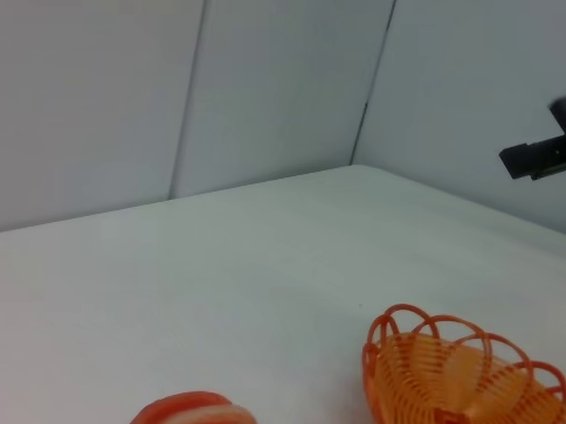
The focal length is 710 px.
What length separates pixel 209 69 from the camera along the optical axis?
60.6cm

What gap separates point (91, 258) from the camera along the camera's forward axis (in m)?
0.486

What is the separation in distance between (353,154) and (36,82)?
521 mm

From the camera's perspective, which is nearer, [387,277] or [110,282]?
[110,282]

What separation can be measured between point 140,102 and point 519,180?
0.477 m

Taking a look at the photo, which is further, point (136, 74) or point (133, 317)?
point (136, 74)

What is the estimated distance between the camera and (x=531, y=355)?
499mm

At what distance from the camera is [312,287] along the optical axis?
20.63 inches

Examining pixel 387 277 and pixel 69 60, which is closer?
pixel 69 60

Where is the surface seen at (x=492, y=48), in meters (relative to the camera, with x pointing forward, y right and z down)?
(0.811, 0.234, -0.183)

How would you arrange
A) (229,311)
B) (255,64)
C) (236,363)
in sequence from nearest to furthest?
(236,363), (229,311), (255,64)

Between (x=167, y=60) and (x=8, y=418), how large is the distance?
1.068ft

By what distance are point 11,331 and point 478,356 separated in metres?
0.260

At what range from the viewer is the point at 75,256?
0.485 metres

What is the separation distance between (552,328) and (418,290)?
0.103 meters

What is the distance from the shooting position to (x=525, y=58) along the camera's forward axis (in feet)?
2.617

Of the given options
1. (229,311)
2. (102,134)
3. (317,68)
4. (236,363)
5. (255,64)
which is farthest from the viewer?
(317,68)

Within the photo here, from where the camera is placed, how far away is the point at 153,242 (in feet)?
1.765

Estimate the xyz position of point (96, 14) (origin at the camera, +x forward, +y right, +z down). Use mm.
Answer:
(482, -126, -133)

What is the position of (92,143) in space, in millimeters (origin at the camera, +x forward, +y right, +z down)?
(530, -142, -52)

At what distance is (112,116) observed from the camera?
0.535 metres

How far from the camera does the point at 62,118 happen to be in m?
0.496

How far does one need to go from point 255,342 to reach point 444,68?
0.525 meters
